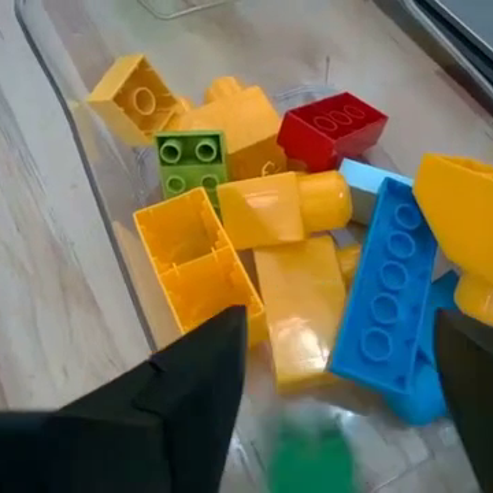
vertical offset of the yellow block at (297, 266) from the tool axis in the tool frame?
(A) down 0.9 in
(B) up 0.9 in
A
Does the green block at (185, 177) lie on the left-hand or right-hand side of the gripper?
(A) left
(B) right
A
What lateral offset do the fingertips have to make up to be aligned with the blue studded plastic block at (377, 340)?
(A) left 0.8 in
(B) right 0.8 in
B
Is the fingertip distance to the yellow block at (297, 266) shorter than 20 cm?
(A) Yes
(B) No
A
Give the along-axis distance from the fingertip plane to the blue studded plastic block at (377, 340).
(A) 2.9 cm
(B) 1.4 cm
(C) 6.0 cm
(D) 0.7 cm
C
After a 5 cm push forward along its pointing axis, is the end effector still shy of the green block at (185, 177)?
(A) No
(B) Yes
B
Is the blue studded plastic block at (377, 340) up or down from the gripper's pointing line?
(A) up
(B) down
B
